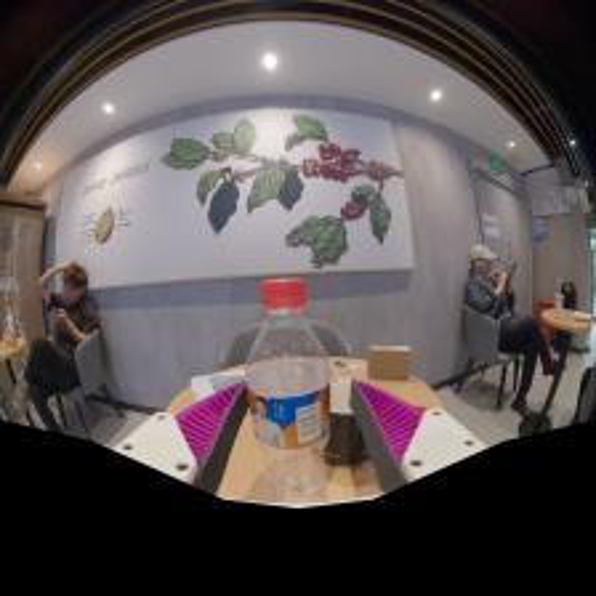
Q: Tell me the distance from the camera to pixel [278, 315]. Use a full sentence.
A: From the viewpoint of this photo, pixel [278, 315] is 0.17 m away.
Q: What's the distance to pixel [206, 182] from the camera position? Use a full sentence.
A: The camera is separated from pixel [206, 182] by 1.26 m.
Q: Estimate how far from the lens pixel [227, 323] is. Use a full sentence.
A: The distance from the camera to pixel [227, 323] is 1.39 m.
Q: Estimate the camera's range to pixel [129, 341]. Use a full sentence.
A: From the viewpoint of this photo, pixel [129, 341] is 1.32 m away.
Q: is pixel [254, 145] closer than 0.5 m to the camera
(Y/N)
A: N
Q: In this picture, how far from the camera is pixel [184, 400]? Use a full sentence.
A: Along the camera's viewing axis, pixel [184, 400] is 0.43 m out.
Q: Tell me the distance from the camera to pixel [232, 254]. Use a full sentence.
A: The camera's distance to pixel [232, 254] comes out to 1.33 m.
